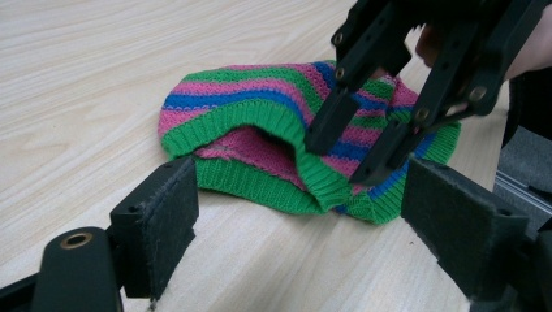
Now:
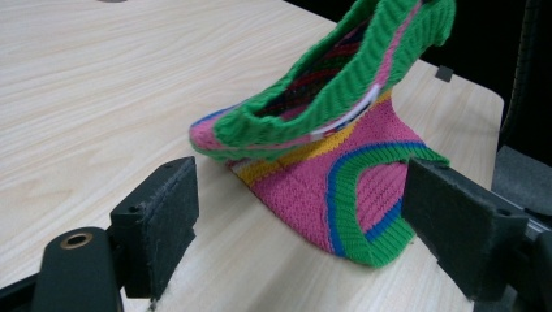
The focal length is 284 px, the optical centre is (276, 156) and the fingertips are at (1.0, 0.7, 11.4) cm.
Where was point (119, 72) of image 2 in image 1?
[115, 30]
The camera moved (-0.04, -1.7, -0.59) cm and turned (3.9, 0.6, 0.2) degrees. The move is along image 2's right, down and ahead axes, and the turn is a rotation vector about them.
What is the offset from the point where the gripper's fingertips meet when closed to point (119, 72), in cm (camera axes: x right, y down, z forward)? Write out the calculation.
Match in image 1: (115, 30)
Lens distortion: small
Corrected for the turn = (115, 30) rotated by (-3.9, -0.6, -0.2) degrees = (115, 52)
Parallax in y = 52 - 72 = -20 px
Pixels from centre = 52 - 156 = -104 px
Depth = (focal length * move down - pixels from centre * move ahead) / parallax = (284 * (-1.7) - (-104) * (-0.59)) / (-20) = (-482.8 - 61.36) / (-20) = -544.16 / (-20) = 27.2 cm
Right of the camera ~ -15.2 cm
Down from the camera ~ -8.2 cm
From the fingertips = (right, down, depth) - fingertips = (-15.2, -8.2, 27.2) - (1.0, 0.7, 11.4) = (-16.2, -8.9, 15.8) cm
Is that point where the fingertips would close? no
